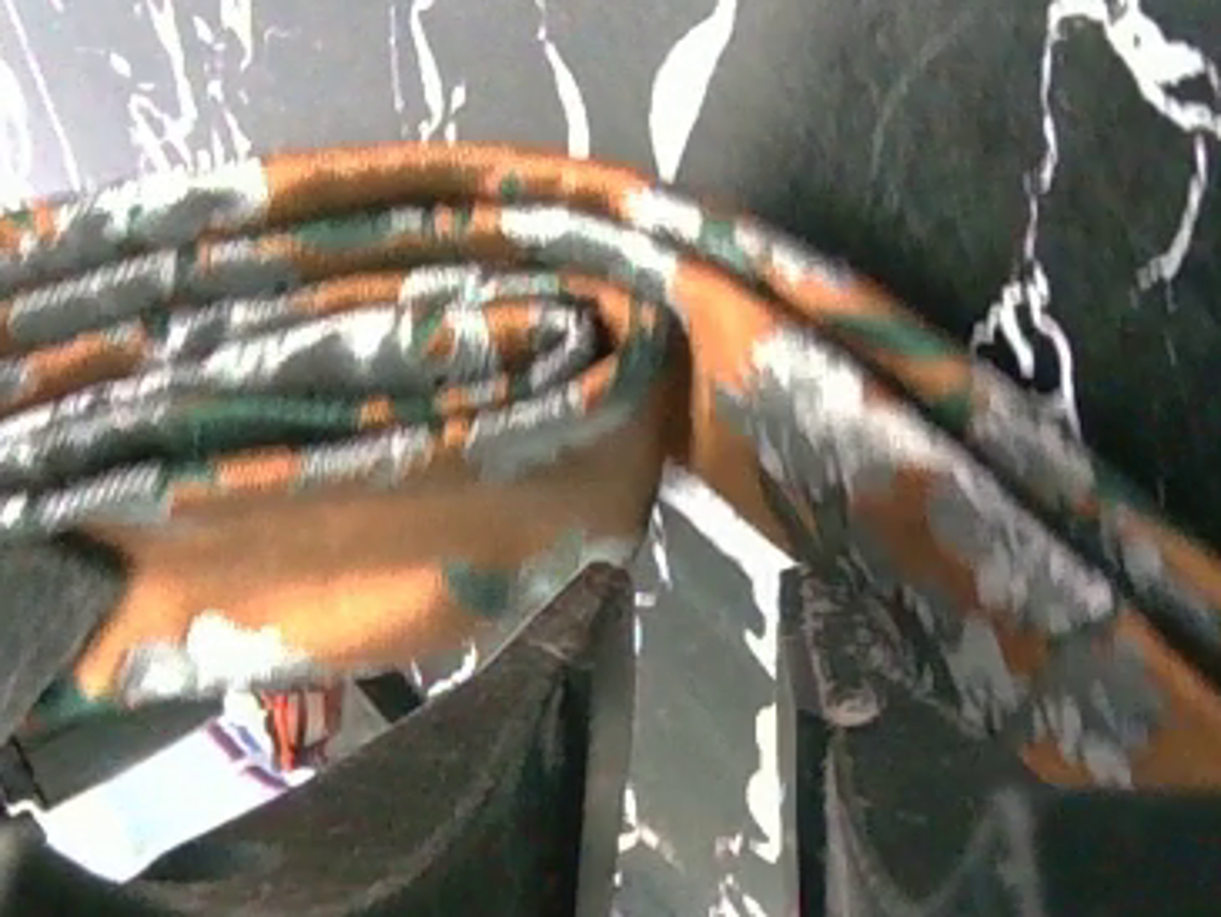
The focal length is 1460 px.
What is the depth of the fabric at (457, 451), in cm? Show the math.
True size ~ 4.8 cm
Edge pixels: (442, 653), (481, 149)
Apparent size = sqrt((481 - 442)**2 + (653 - 149)**2) = 506 px
Depth = focal length * true size / apparent size = 1460 * 4.8 / 506 = 13.8 cm
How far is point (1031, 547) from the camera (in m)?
0.118
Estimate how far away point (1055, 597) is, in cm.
11.7
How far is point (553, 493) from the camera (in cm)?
13.5
